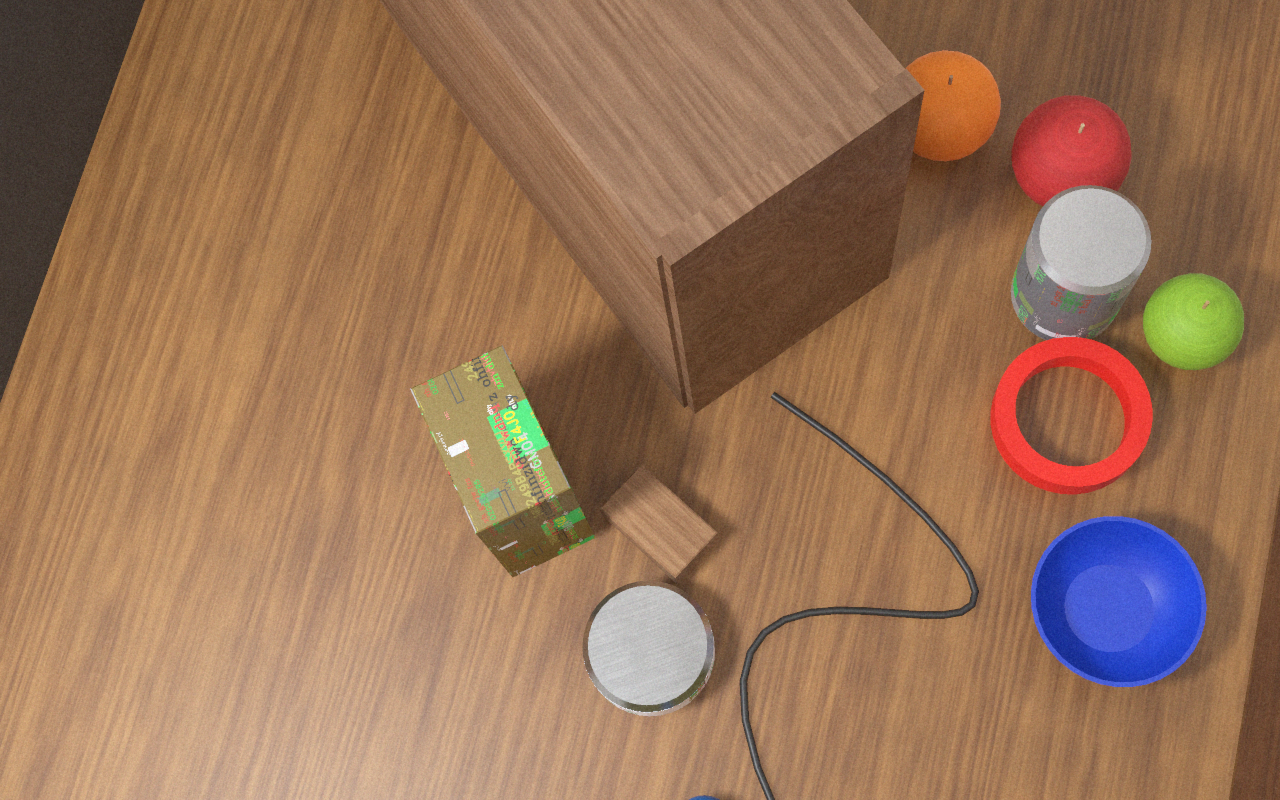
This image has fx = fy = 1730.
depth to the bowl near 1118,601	1.128 meters
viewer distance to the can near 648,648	1.111 meters
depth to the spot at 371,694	1.151 meters
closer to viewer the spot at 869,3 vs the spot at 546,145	the spot at 546,145
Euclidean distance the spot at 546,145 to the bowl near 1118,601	0.478 meters
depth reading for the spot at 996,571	1.143 meters
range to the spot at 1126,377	1.147 meters
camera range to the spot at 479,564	1.170 meters
